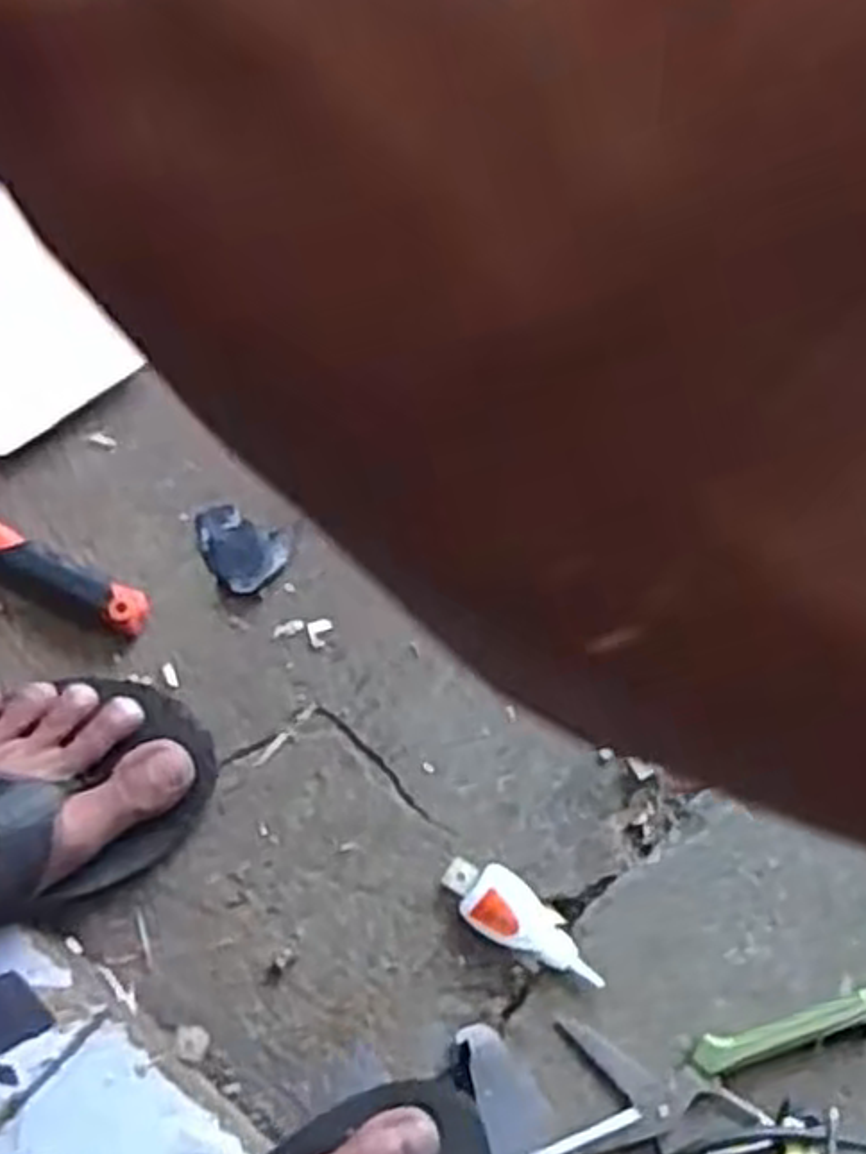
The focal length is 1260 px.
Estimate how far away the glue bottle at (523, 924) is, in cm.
63.7
